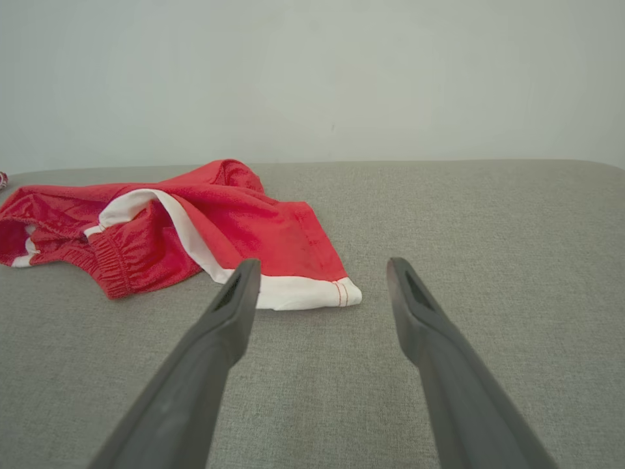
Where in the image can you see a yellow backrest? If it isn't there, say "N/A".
N/A

